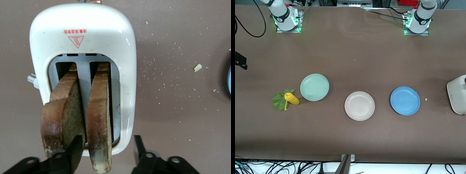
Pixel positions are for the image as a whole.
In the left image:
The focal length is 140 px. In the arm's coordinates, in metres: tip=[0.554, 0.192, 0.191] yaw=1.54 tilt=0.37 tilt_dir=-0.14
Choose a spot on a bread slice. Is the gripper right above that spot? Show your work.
Bread slice: at (99, 119)
Going straight down, the gripper lands at: (107, 141)
Gap right in the picture: about -0.004 m
Gap up in the picture: about 0.049 m
Picture right, in the arm's axes = (cos(yaw), sin(yaw)) = (cos(1.54), sin(1.54)) = (0.031, 1.000)
Picture up, in the arm's axes = (-sin(yaw), cos(yaw)) = (-1.000, 0.031)
Move = gap right * picture right + gap up * picture up = -0.004 * (0.031, 1.000) + 0.049 * (-1.000, 0.031) = (-0.049, -0.002) m
Goal = tip + move = (0.554, 0.192) + (-0.049, -0.002) = (0.505, 0.190) m
Length of the move = sqrt((-0.049)^2 + (-0.002)^2) = 0.049 m
Lined up (within 0.02 m)? 0.049 >= 0.02, so no
